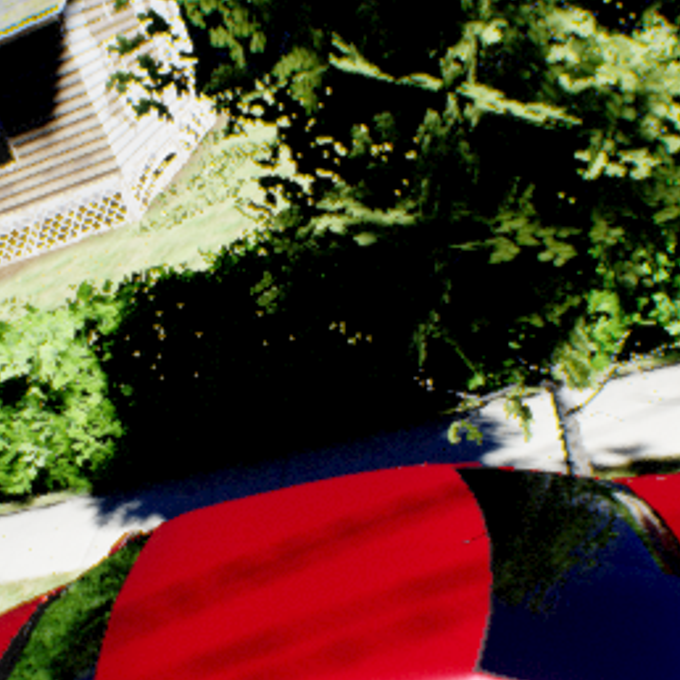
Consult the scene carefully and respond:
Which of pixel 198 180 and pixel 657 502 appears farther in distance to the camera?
pixel 198 180

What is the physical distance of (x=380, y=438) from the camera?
7299mm

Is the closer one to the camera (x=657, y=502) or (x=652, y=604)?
(x=652, y=604)

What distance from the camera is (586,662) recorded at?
10.0 feet

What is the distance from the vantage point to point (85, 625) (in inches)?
151

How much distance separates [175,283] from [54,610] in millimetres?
3238

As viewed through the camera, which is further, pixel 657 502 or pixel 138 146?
pixel 138 146

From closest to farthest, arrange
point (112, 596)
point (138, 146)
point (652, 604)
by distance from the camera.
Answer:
point (652, 604) < point (112, 596) < point (138, 146)

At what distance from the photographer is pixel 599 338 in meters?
6.97

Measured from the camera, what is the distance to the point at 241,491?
23.5 ft

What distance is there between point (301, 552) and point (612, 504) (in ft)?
4.61

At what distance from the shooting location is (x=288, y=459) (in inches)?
292

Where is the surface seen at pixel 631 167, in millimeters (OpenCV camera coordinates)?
(1206, -711, 3990)

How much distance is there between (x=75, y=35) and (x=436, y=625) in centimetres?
1743

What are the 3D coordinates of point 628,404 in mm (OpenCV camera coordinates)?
(2094, 529, 6736)

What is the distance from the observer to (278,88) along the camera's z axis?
383 cm

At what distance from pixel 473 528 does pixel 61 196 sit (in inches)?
664

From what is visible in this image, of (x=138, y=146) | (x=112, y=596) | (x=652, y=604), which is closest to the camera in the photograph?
(x=652, y=604)

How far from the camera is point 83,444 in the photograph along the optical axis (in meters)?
7.58

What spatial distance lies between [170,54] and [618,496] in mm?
23737

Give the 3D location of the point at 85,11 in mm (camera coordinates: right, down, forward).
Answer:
(-5693, -7114, 18720)

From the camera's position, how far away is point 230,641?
10.7 feet

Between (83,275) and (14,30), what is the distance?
4.75 meters
